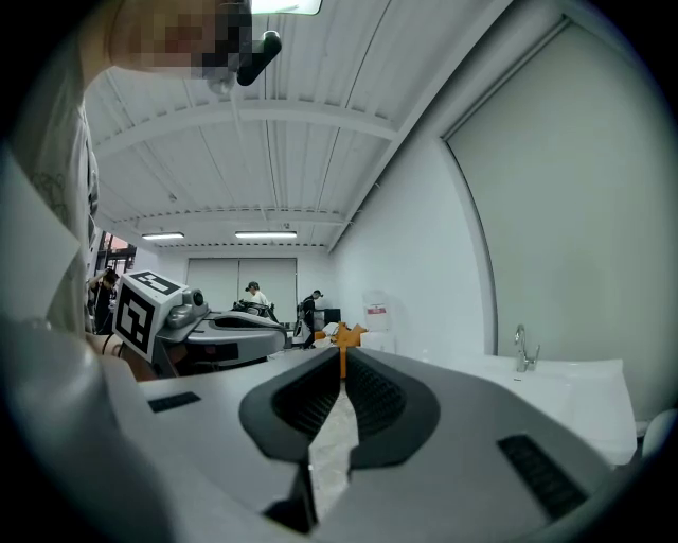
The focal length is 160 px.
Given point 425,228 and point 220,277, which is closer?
point 425,228

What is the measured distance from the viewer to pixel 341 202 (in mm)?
2603

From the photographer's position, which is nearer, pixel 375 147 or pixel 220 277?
pixel 375 147

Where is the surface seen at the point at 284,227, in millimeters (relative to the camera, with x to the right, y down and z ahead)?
(-1252, -946, 3388)

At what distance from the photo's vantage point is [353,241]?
3007 millimetres

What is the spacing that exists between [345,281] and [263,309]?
6.574ft

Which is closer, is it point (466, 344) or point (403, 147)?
point (466, 344)

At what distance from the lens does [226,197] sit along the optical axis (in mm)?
2146

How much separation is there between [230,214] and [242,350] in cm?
322.7

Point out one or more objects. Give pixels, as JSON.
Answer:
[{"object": "faucet", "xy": [520, 347]}]

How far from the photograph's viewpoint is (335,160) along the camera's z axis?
1.732m

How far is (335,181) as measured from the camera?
211.1 cm

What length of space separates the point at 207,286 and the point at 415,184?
5.387 m

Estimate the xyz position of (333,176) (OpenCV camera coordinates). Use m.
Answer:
(-0.105, -1.272, 2.002)

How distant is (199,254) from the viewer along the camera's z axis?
3.820 metres

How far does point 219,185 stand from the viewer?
185.0 cm

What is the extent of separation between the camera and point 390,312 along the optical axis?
1.747m

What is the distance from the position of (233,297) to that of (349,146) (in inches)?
177.55
